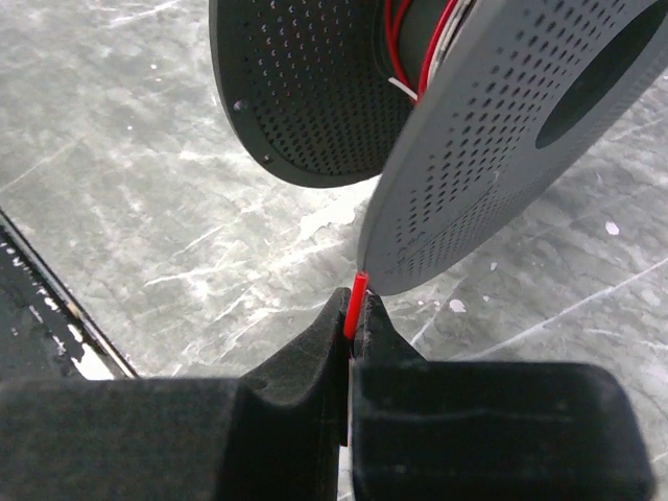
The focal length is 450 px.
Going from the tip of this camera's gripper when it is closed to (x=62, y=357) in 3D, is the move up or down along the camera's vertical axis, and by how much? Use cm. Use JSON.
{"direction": "down", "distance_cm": 3.5}

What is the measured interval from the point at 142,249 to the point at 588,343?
235 mm

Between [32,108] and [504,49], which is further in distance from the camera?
[32,108]

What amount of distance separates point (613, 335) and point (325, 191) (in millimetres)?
166

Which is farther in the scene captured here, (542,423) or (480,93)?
(480,93)

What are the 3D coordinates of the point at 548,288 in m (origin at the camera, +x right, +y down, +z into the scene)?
(0.110, 0.020, 0.222)

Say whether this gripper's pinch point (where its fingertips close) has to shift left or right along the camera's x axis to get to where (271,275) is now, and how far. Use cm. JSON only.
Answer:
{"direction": "left", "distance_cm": 4.0}

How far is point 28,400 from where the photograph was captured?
36 mm

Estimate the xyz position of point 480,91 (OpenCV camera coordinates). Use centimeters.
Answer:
(3.0, -3.3, 9.1)

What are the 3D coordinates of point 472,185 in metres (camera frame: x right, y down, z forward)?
(0.040, -0.019, 0.128)

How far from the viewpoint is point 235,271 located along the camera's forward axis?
24.2 centimetres

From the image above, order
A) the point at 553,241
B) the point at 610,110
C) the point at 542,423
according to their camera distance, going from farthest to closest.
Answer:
the point at 553,241 → the point at 610,110 → the point at 542,423

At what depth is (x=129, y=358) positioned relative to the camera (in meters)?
0.234

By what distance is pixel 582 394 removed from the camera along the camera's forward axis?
0.032 metres

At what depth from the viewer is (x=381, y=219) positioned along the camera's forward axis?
0.348 feet

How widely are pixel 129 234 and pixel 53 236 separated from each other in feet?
0.139

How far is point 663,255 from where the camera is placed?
0.725 ft

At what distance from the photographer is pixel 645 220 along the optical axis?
22.8 cm

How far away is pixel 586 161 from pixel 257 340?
0.204 metres

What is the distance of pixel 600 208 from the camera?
0.233 meters

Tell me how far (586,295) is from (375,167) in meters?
0.125

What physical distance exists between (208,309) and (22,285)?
3.94 inches

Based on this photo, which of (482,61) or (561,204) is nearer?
(482,61)

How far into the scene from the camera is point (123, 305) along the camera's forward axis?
243 mm

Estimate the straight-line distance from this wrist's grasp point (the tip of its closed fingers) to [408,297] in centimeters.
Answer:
8.5

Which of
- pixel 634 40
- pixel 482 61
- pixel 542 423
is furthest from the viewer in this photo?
pixel 634 40

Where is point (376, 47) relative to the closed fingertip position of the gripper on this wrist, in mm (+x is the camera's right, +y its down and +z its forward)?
(6, -88, 6)
